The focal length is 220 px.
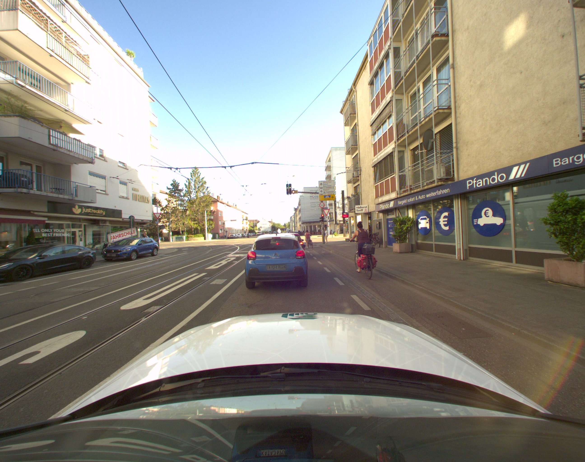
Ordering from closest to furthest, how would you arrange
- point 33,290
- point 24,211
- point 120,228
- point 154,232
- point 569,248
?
point 569,248
point 33,290
point 24,211
point 120,228
point 154,232

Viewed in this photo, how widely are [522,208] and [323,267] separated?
21.0ft

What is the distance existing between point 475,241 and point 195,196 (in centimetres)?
6013

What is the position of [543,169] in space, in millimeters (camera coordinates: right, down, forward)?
(5813, -1413, 5160)

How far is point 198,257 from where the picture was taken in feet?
46.1

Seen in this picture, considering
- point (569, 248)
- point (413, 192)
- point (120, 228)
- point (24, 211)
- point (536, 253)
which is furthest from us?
point (120, 228)

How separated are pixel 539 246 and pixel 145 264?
52.6 feet

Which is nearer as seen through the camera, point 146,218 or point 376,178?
point 376,178

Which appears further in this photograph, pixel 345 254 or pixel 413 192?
pixel 345 254

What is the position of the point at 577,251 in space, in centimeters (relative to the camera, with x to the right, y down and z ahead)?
(578, 45, 450)

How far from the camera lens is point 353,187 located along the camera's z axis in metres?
21.2

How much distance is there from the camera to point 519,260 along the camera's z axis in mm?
6270

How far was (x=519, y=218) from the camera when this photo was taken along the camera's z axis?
625 cm

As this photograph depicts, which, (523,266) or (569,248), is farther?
(523,266)

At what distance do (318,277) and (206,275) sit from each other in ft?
13.2

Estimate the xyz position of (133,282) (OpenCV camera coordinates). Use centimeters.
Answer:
(-531, 171, 714)

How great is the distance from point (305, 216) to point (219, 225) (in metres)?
28.3

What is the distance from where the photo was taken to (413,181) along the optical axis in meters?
11.4

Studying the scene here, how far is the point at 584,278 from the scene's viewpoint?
427 cm

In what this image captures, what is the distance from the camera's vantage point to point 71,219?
16.4 metres

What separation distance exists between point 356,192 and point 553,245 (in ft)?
55.3

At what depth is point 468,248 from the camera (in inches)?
316

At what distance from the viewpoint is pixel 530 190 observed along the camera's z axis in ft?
28.1
